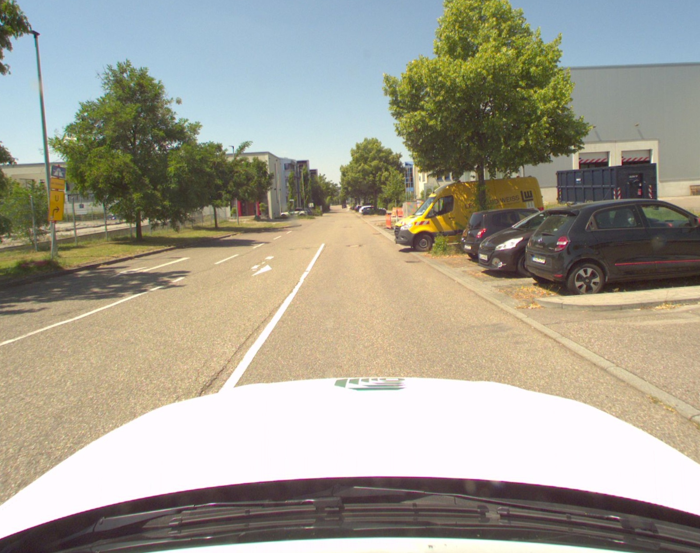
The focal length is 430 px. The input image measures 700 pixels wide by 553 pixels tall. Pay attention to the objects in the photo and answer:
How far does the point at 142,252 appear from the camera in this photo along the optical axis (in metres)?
18.9

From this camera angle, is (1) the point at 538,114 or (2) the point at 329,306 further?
(1) the point at 538,114

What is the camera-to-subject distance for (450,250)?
1472 centimetres

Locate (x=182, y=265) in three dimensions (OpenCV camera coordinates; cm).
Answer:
(-584, -43, 1535)

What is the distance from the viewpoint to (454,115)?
39.7 feet

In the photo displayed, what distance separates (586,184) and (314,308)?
25.8 meters

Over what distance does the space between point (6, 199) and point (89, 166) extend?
28.4 feet

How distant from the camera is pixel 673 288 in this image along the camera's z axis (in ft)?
21.6

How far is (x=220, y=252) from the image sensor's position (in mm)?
19940

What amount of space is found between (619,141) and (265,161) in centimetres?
4423

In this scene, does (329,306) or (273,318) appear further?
(329,306)

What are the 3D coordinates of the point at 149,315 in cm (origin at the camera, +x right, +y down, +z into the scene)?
(-336, 62, 755)

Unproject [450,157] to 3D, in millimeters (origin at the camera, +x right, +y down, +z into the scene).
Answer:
(3307, -3851, 13688)

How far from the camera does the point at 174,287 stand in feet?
35.5

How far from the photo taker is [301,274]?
12.0 meters

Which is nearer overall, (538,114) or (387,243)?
(538,114)

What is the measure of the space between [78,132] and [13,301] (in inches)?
538

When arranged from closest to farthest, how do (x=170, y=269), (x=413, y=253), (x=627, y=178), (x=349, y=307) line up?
(x=349, y=307) < (x=170, y=269) < (x=413, y=253) < (x=627, y=178)

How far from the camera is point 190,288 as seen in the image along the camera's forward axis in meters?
10.5

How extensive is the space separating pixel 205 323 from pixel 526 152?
10014 mm

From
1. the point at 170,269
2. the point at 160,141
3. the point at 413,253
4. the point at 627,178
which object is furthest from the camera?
the point at 627,178

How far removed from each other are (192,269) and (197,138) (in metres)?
10.7

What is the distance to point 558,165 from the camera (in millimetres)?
35121
